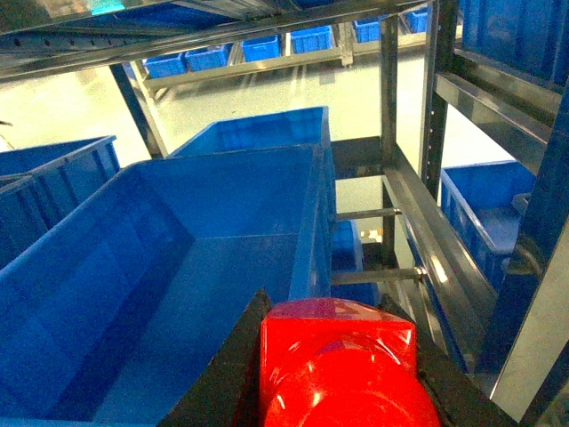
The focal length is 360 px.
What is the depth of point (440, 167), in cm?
95.0
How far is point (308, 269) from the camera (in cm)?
30.6
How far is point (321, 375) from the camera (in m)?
0.063
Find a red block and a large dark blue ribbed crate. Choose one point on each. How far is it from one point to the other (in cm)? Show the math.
Red block: pixel (339, 358), depth ≈ 6.5 cm
Large dark blue ribbed crate: pixel (123, 302), depth ≈ 54.3 cm
Difference in the image plane ≈ 28.0 cm
Depth difference = 54.3 - 6.5 = 47.8 cm
Straight-line distance = √(difference in the image plane² + depth difference²) = √(28.0² + 47.8²) = 55.4 cm
